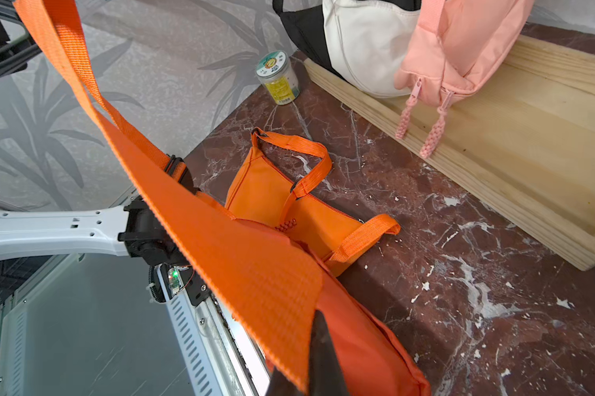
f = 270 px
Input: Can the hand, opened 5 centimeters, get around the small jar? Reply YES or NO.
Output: NO
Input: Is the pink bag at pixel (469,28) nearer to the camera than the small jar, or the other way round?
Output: The pink bag sits closer.
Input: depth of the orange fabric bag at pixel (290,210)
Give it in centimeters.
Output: I'd say 46.9 centimeters.
